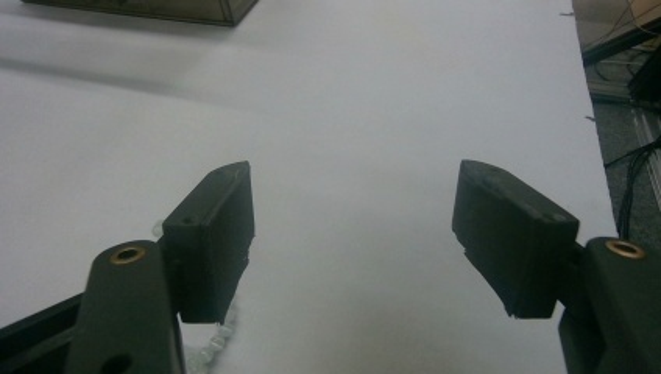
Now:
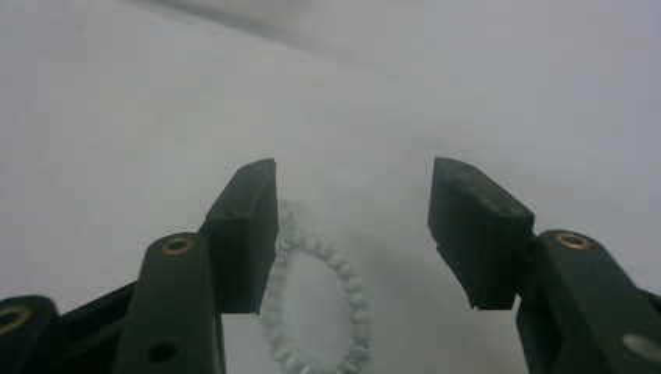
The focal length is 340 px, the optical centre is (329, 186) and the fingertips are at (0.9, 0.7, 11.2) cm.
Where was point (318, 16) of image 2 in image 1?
[207, 72]
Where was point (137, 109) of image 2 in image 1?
[42, 167]
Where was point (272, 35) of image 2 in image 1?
[166, 91]
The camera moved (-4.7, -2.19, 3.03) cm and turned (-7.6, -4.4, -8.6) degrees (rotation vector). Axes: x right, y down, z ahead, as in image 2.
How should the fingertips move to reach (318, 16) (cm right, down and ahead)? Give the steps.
In image 1: (207, 72)
Lens distortion: small
With the camera's turn undone = (207, 72) rotated by (7.6, 4.4, 8.6) degrees = (252, 7)
Parallax in x = 252 - 318 = -66 px
Pixels from centre = 252 - 329 = -77 px
Depth = (focal length * move right - pixels from centre * move ahead) / parallax = (340 * (-4.7) - (-77) * 3.03) / (-66) = (-1598 - (-233.31)) / (-66) = -1364.69 / (-66) = 20.7 cm
Right of the camera = (x - centre x) * depth / focal length = (318 - 329) * 20.7 / 340 = -0.7 cm
Down from the camera = (y - centre y) * depth / focal length = (16 - 186) * 20.7 / 340 = -10.3 cm
Offset = (right, down, depth) - fingertips = (-0.7, -10.3, 20.7) - (0.9, 0.7, 11.2) = (-1.6, -11.0, 9.5) cm
Between the fingers? no
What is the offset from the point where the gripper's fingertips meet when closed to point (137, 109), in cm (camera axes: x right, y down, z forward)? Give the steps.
In image 1: (42, 167)
Lens distortion: small
With the camera's turn undone = (42, 167) rotated by (7.6, 4.4, 8.6) degrees = (87, 84)
Parallax in x = 87 - 137 = -50 px
Pixels from centre = 87 - 329 = -242 px
Depth = (focal length * move right - pixels from centre * move ahead) / parallax = (340 * (-4.7) - (-242) * 3.03) / (-50) = (-1598 - (-733.26)) / (-50) = -864.74 / (-50) = 17.3 cm
Right of the camera = (x - centre x) * depth / focal length = (137 - 329) * 17.3 / 340 = -9.8 cm
Down from the camera = (y - centre y) * depth / focal length = (109 - 186) * 17.3 / 340 = -3.9 cm
Offset = (right, down, depth) - fingertips = (-9.8, -3.9, 17.3) - (0.9, 0.7, 11.2) = (-10.7, -4.6, 6.1) cm
Between the fingers? no
